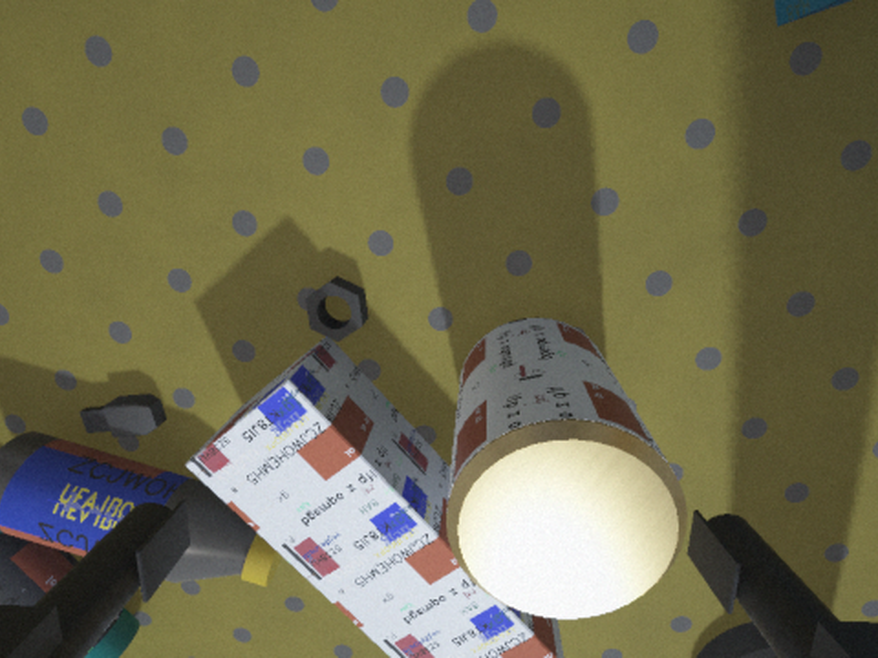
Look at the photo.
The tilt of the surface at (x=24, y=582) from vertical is 26 deg.
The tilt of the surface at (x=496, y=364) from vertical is 0 deg.
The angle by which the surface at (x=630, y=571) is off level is 0 deg.
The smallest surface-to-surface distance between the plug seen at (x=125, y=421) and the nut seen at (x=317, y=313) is 10 cm.
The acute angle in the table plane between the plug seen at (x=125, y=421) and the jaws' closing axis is 8 deg.
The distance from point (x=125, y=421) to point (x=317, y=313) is 12 cm.
